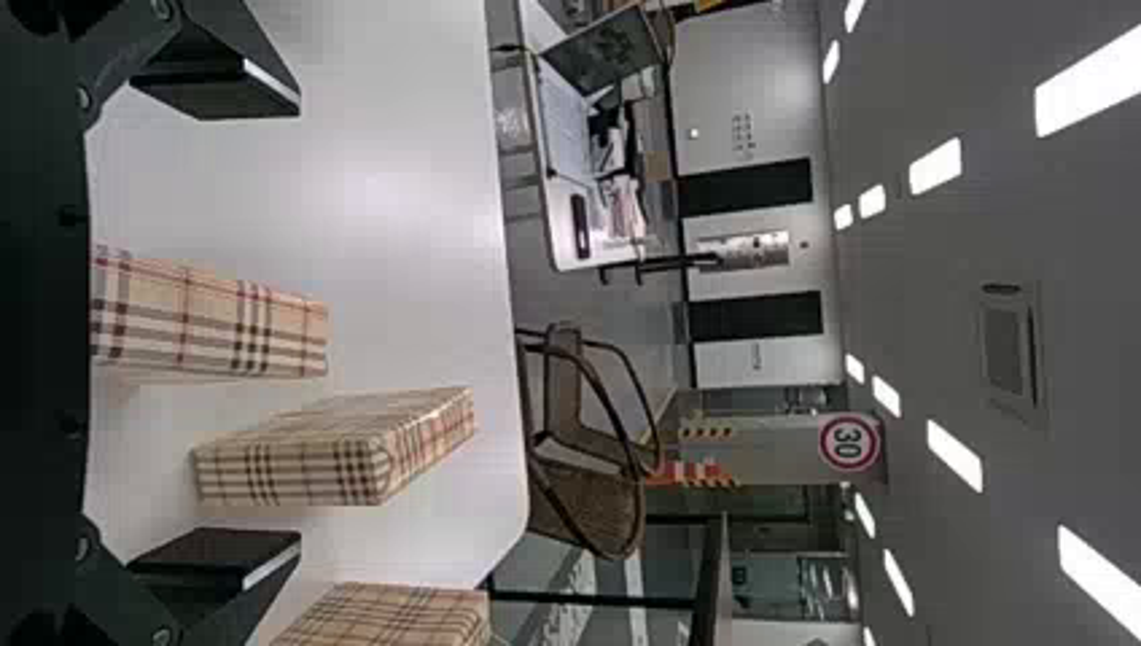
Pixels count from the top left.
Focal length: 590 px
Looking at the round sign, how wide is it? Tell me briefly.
0.43 m
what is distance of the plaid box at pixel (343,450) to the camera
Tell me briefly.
Close to 0.26 m.
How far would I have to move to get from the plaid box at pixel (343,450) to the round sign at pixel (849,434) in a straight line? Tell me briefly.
~4.82 m
